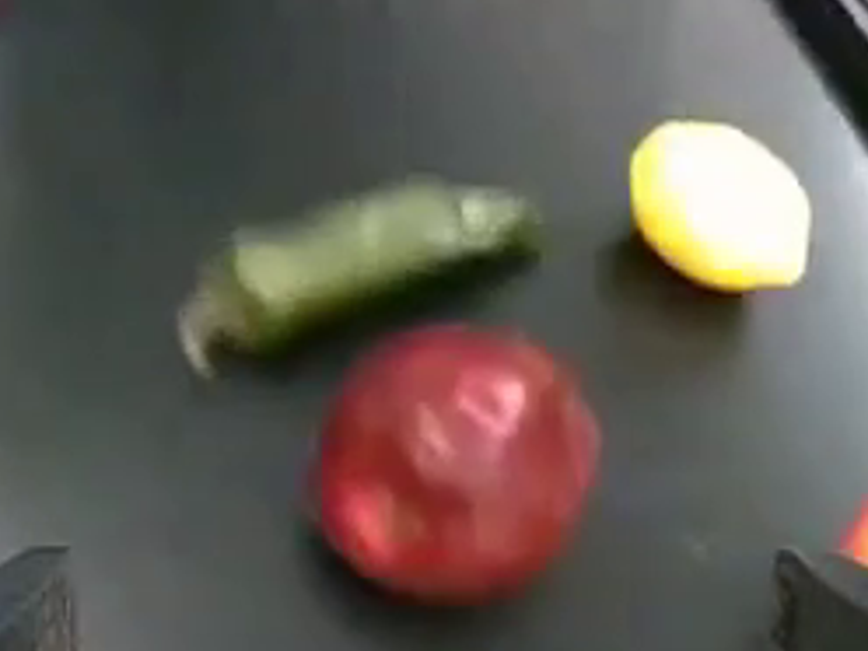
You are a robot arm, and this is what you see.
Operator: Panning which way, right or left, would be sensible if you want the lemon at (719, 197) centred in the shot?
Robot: right
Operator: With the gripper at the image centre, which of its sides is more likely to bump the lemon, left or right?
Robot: right
